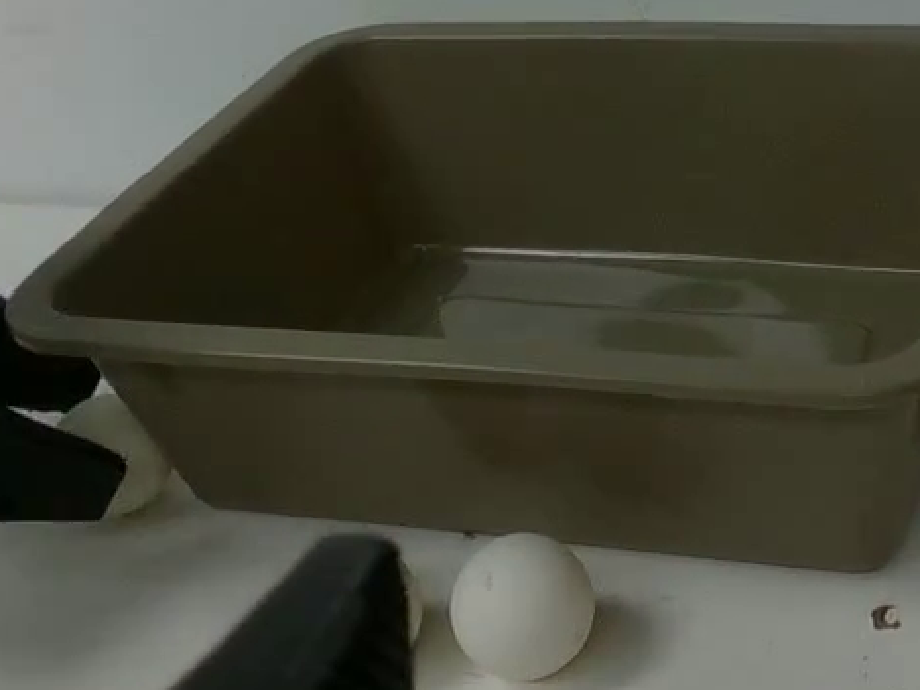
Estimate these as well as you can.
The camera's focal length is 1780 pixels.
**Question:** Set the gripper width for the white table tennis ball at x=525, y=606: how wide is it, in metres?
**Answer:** Measured across, the white table tennis ball at x=525, y=606 comes to 0.041 metres.

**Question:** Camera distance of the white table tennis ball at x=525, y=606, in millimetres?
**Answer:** From the viewpoint of this photo, the white table tennis ball at x=525, y=606 is 499 millimetres away.

